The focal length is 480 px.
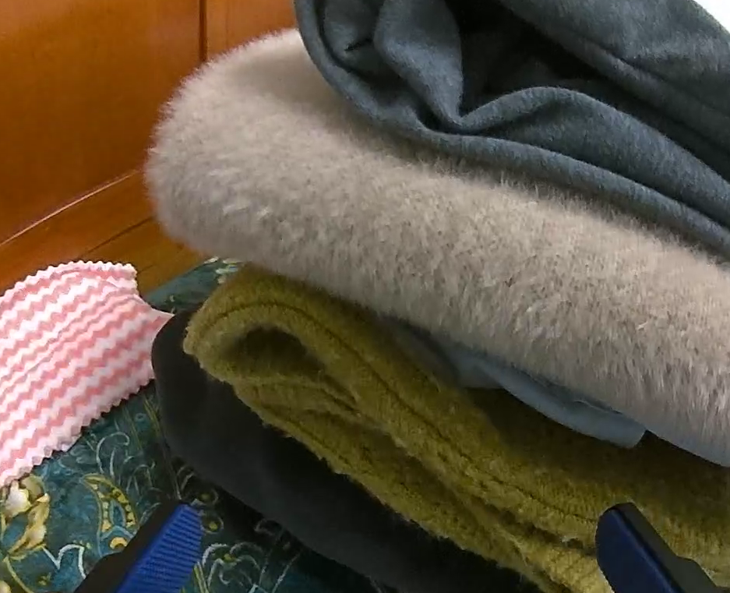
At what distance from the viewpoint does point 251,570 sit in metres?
0.242

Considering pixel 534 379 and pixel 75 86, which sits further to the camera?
pixel 75 86

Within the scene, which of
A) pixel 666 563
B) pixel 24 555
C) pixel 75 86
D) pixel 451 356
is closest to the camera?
pixel 666 563

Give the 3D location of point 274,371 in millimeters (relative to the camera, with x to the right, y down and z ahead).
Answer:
(-32, 26, 168)

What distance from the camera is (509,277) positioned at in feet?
0.355

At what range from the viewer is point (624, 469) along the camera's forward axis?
0.449 feet

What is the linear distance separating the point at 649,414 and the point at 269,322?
0.377 feet

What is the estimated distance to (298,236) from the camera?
12.4cm

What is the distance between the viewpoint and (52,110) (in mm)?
281

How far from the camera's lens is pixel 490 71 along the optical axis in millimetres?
121

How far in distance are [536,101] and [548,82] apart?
0.017m

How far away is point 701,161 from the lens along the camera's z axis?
0.105 meters

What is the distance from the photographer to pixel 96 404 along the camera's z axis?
0.297 metres

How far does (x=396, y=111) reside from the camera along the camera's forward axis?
0.116 metres

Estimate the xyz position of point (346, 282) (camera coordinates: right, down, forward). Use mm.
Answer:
(-5, -4, 125)

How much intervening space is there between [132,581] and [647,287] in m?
0.130

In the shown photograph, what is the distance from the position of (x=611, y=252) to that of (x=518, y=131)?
39mm

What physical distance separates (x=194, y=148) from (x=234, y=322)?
58 mm

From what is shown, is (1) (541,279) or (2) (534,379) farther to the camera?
(2) (534,379)

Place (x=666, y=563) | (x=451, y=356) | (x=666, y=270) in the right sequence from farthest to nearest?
(x=451, y=356)
(x=666, y=270)
(x=666, y=563)

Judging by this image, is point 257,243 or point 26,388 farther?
point 26,388

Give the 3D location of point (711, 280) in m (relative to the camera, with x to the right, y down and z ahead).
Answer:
(0.090, -0.007, 0.101)
